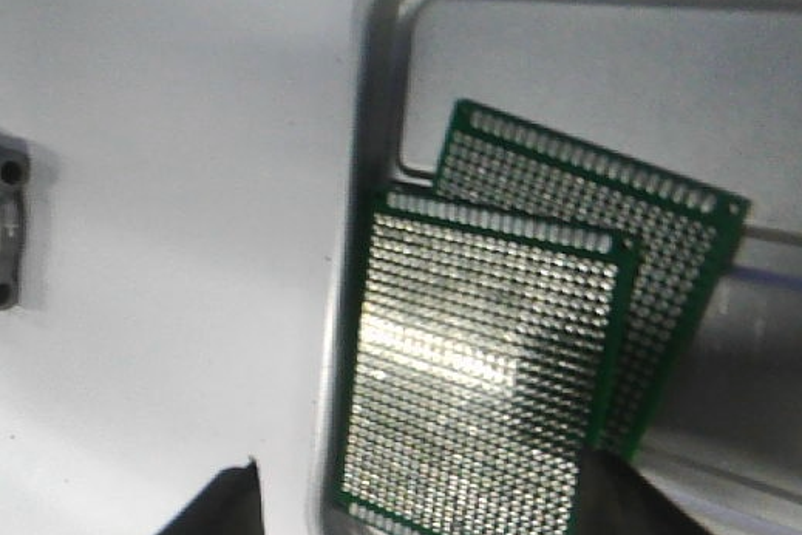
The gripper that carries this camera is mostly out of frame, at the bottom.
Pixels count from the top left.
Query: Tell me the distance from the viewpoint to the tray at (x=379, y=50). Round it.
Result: Around 16 centimeters.
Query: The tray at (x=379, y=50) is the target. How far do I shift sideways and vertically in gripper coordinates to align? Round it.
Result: 1 centimeter to the left, then 7 centimeters up.
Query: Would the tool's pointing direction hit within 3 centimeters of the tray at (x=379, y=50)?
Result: no
